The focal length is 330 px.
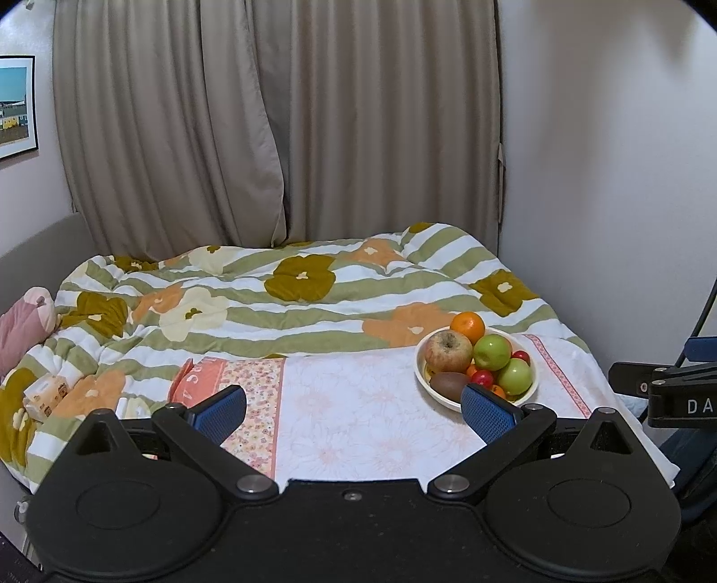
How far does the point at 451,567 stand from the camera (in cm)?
4.0

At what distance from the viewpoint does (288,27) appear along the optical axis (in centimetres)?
100.4

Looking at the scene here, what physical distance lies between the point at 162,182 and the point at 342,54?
97.8 cm

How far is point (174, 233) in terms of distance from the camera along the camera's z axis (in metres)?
1.442

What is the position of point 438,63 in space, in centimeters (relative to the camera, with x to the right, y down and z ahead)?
(38.4, -110.5, 115.3)

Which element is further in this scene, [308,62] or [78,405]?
[308,62]

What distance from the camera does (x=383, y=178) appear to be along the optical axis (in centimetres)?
141.5

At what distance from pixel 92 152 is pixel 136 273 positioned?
2.250 ft

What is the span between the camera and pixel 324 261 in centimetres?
117.8

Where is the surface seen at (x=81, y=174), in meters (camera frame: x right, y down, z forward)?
(-1.359, -0.685, 1.154)

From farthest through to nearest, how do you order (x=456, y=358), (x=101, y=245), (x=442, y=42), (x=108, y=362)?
1. (x=101, y=245)
2. (x=442, y=42)
3. (x=108, y=362)
4. (x=456, y=358)

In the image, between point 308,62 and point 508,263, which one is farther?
point 508,263

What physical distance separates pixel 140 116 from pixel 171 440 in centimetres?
162.8

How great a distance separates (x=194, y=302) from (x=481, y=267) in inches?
40.44

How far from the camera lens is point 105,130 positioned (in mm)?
1081

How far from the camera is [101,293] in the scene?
1039mm

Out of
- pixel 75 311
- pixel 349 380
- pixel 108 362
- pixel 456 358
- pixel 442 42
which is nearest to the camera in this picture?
pixel 456 358

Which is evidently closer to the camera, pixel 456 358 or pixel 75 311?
pixel 456 358

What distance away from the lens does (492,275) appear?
3.627ft

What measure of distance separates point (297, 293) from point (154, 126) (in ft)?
3.383

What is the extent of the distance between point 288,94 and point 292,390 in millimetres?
1242

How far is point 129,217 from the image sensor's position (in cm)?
134.0

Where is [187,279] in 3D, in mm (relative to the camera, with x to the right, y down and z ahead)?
(-659, -129, 1217)
